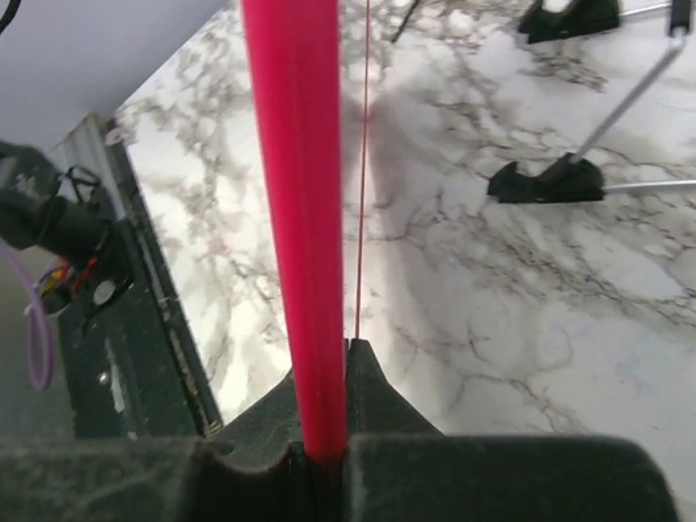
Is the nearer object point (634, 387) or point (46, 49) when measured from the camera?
point (634, 387)

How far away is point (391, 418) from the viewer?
0.086 m

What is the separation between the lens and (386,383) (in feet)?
0.342

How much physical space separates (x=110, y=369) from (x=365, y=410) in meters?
0.479

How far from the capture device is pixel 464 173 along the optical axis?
396 mm

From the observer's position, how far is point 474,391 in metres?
0.315

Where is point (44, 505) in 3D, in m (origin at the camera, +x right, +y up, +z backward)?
(-0.019, -0.015, -0.031)

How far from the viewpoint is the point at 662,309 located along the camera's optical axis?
0.924 ft

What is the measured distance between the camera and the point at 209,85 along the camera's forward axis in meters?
0.658

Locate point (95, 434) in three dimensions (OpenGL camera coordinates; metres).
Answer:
(-0.230, -0.158, -0.470)

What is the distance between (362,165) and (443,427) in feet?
0.778

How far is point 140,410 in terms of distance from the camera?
1.492 feet

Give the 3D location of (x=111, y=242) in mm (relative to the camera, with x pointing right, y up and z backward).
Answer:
(-267, 21, -593)

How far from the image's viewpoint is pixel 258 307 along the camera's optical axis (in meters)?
0.441

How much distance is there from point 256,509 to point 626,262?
31.2 cm

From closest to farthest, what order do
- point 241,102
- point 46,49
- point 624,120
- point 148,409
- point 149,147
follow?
point 624,120
point 148,409
point 241,102
point 149,147
point 46,49

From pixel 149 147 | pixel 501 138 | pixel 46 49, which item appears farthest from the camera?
pixel 46 49

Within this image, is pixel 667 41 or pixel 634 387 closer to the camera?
pixel 634 387

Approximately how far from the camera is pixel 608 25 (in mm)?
385

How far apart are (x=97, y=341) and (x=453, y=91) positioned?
1.385ft

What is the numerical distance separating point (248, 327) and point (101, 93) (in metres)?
0.545

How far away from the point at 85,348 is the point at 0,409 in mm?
131
